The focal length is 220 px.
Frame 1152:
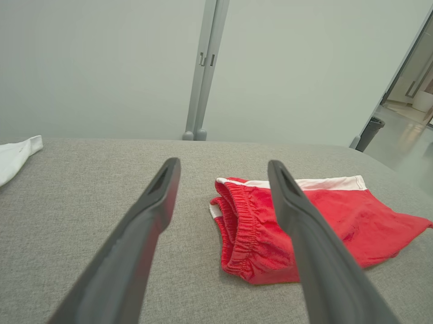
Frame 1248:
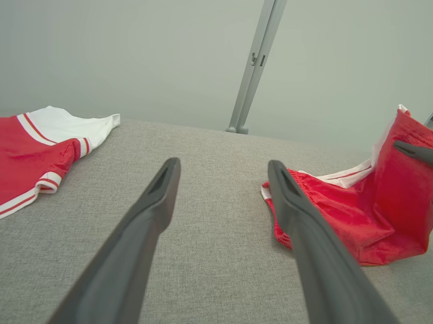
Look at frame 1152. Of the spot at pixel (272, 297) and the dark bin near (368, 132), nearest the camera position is the spot at pixel (272, 297).
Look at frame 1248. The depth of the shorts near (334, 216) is 27.2 cm.
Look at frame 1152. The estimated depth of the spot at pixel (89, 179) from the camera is 27.8 cm.
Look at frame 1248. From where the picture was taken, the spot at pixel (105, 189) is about 25.0 cm away.
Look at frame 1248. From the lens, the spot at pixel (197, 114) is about 72.1 cm away.
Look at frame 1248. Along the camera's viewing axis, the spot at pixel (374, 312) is 4.9 cm out.
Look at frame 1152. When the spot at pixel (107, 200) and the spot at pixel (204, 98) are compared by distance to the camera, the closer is the spot at pixel (107, 200).
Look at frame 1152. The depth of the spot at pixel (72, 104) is 55.9 cm.
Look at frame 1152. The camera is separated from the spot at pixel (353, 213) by 28.8 cm.
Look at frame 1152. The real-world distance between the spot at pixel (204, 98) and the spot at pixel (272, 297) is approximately 60.1 cm.
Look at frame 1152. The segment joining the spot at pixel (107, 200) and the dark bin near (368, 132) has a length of 137.8 cm.
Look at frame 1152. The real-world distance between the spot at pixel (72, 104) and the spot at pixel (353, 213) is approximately 65.4 cm.
